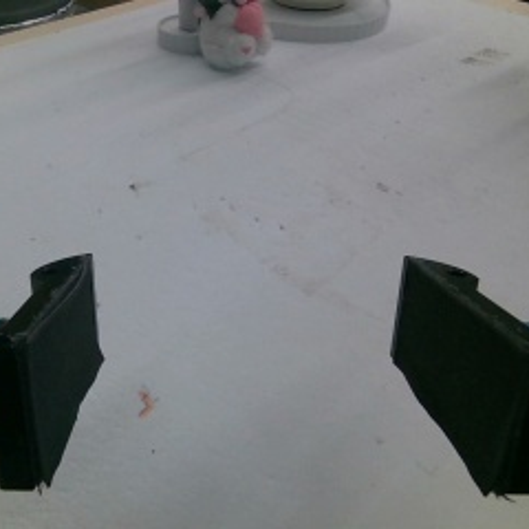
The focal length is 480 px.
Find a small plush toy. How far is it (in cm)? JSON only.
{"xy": [234, 34], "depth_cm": 36.2}
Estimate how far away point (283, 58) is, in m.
0.410
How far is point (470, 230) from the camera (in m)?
0.256
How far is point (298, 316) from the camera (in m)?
0.214
